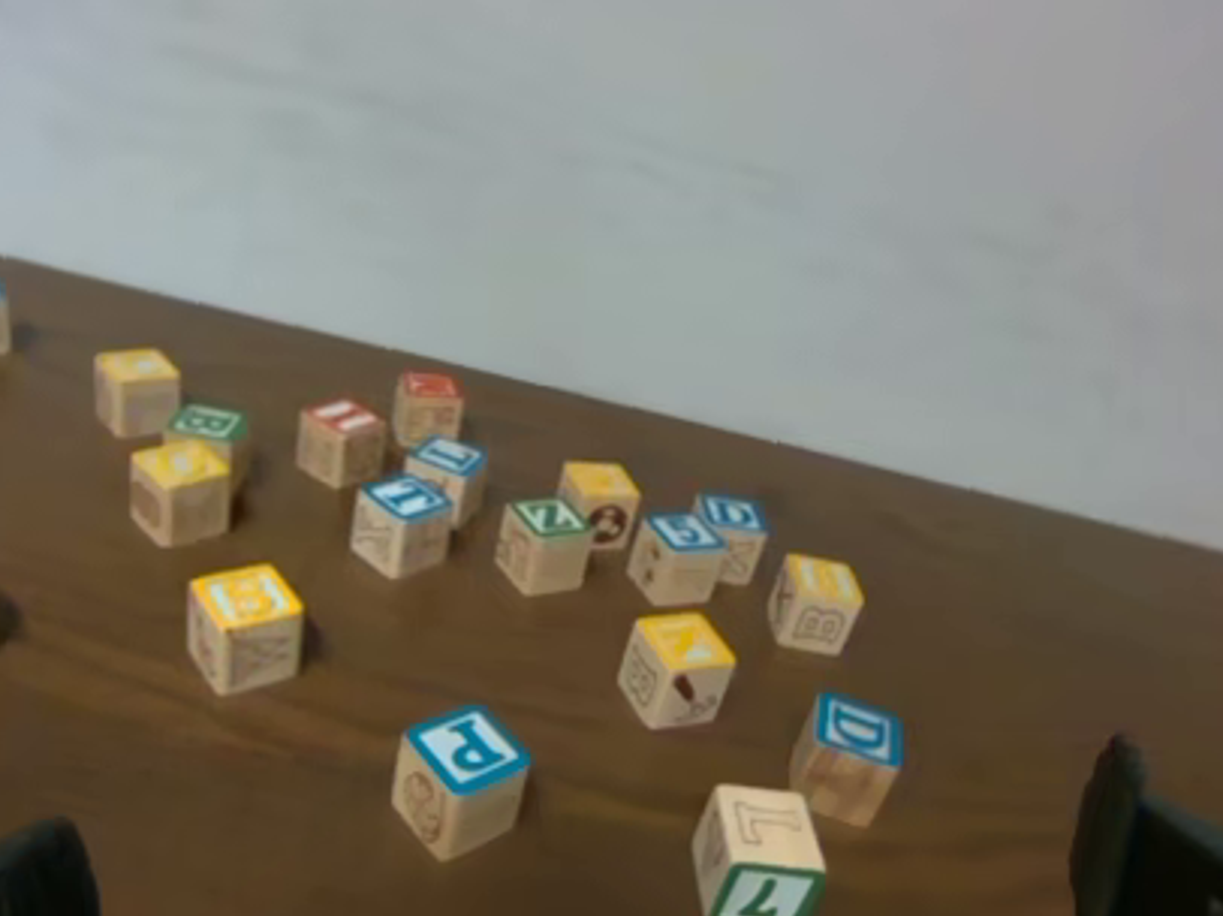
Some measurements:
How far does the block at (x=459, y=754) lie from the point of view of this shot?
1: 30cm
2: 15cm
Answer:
1
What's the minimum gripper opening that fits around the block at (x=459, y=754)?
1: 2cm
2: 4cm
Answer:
2
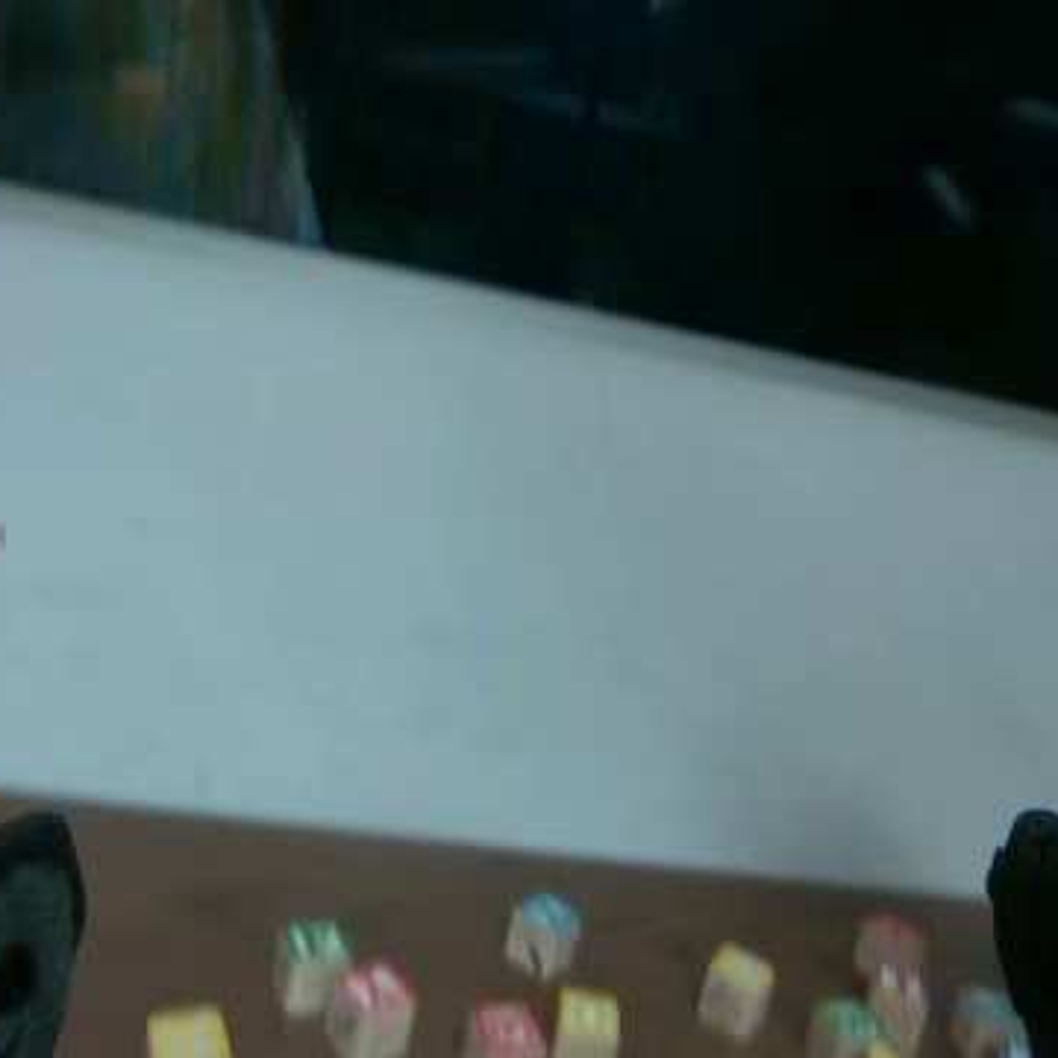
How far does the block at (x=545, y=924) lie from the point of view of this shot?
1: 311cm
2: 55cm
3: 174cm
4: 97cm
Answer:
2
